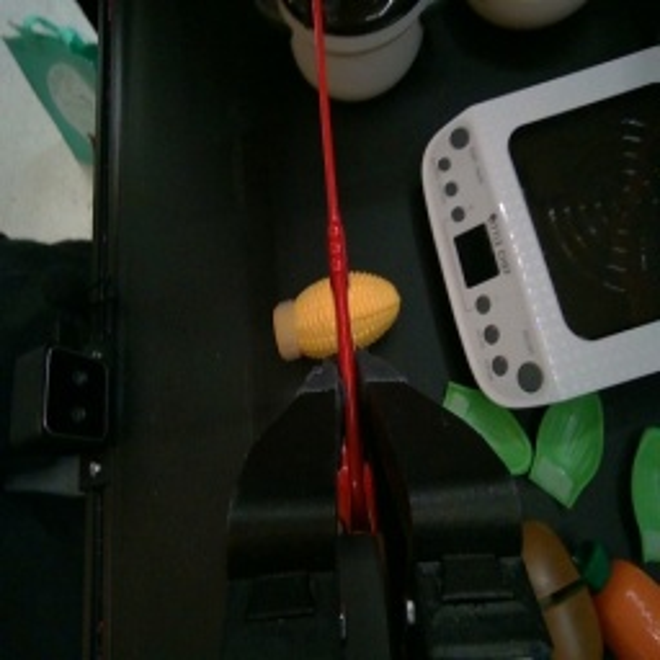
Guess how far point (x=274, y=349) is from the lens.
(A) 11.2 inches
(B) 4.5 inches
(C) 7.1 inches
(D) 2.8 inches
(A) 11.2 inches
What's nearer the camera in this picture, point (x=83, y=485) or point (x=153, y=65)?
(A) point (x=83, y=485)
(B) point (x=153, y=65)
(A) point (x=83, y=485)
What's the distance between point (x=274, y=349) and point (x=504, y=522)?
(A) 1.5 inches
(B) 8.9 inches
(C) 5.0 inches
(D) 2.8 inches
(B) 8.9 inches
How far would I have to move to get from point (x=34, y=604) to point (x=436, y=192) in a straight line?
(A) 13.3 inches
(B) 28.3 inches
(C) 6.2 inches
(A) 13.3 inches
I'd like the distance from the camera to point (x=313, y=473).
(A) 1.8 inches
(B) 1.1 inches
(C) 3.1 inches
(C) 3.1 inches
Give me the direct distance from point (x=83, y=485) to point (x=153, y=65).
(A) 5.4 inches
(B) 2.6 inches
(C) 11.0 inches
(C) 11.0 inches
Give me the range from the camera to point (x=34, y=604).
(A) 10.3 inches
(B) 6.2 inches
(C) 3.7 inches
(A) 10.3 inches
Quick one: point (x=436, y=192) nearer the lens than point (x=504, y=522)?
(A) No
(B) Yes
(A) No
